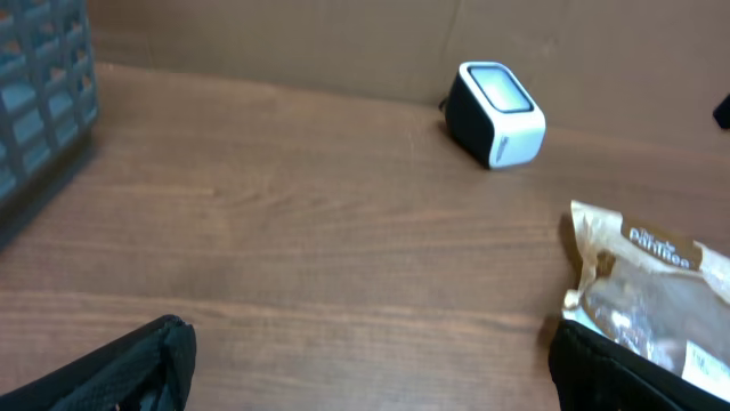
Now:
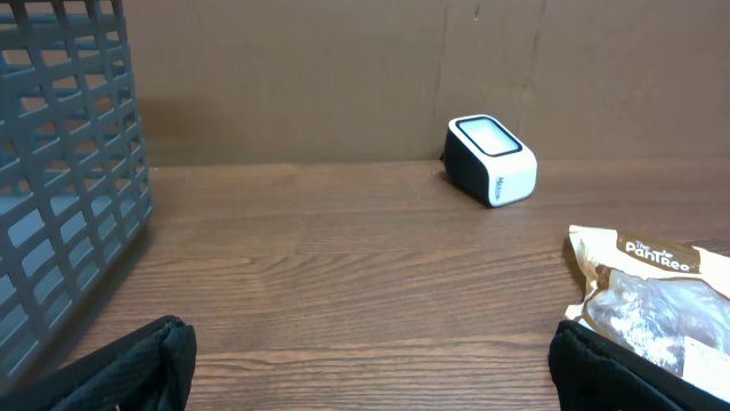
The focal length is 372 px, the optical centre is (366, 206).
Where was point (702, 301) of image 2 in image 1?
[702, 304]
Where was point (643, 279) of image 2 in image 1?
[648, 272]
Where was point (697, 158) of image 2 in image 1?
[697, 148]
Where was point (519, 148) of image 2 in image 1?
[530, 108]
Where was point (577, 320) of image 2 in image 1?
[576, 311]
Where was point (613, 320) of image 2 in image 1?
[613, 314]
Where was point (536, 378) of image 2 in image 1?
[522, 364]
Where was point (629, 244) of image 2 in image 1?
[633, 231]
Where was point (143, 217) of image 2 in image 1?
[84, 121]
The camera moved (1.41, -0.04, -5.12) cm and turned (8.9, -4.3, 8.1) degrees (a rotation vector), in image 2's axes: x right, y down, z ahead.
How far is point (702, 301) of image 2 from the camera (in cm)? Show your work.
Same point in image 1: (702, 304)
Lens distortion: small
Corrected for the turn = (702, 304) rotated by (-8.9, 4.3, -8.1) degrees = (791, 321)
Shift in x = 791 - 702 = 89 px
Pixels from centre = 791 - 366 = 425 px
Depth = (focal length * move right - pixels from centre * move ahead) / shift = (372 * 1.41 - 425 * (-5.12)) / 89 = (524.52 - (-2176)) / 89 = 2700.52 / 89 = 30.3 cm
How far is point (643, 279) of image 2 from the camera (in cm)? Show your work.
Same point in image 1: (648, 272)
Lens distortion: small
Corrected for the turn = (648, 272) rotated by (-8.9, 4.3, -8.1) degrees = (717, 293)
Shift in x = 717 - 643 = 74 px
Pixels from centre = 717 - 366 = 351 px
Depth = (focal length * move right - pixels from centre * move ahead) / shift = (372 * 1.41 - 351 * (-5.12)) / 74 = (524.52 - (-1797.12)) / 74 = 2321.64 / 74 = 31.4 cm
